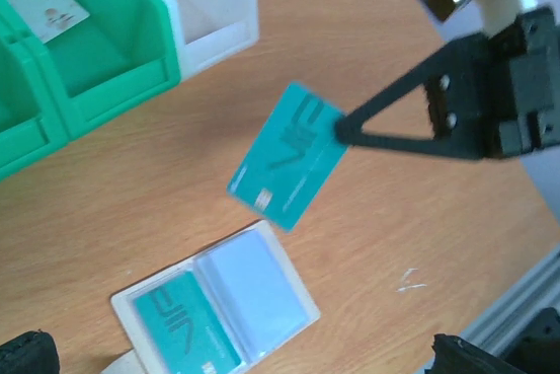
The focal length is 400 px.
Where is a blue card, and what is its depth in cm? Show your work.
Position in the image: (263, 309)
Edges: (225, 242), (282, 343)
Size in the image = sqrt((282 - 225)**2 + (343 - 242)**2) = 116 px
True size ~ 9.8 cm
Depth = focal length * true size / size in the image = 400 * 9.8 / 116 = 33.8 cm
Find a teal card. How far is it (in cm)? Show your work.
Position in the image: (295, 153)
Edges: (258, 212), (326, 103)
Size in the image = sqrt((326 - 258)**2 + (212 - 103)**2) = 128 px
True size ~ 8.1 cm
Depth = focal length * true size / size in the image = 400 * 8.1 / 128 = 25.3 cm
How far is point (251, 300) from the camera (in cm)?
33.8
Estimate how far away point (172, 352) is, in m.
0.298
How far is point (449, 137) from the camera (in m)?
0.217
